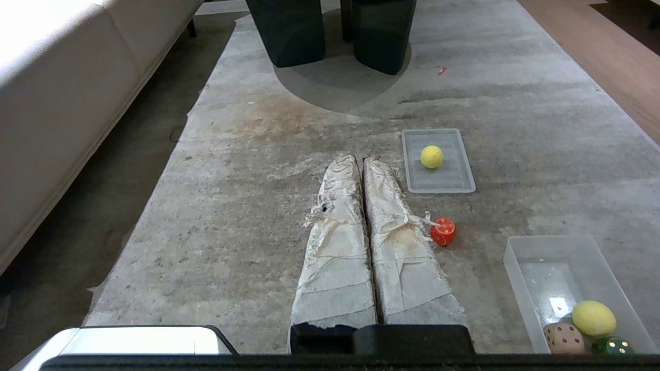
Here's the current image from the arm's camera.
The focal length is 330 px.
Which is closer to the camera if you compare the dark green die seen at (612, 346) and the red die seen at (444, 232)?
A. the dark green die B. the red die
A
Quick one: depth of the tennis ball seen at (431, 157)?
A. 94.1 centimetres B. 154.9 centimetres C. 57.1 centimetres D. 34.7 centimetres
A
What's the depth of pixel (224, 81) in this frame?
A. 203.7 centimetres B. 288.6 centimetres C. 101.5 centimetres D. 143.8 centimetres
D
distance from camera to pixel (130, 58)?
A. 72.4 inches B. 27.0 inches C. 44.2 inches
C
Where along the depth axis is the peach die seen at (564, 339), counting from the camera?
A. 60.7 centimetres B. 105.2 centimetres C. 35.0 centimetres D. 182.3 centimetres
A
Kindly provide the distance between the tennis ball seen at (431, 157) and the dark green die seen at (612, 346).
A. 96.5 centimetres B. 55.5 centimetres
B
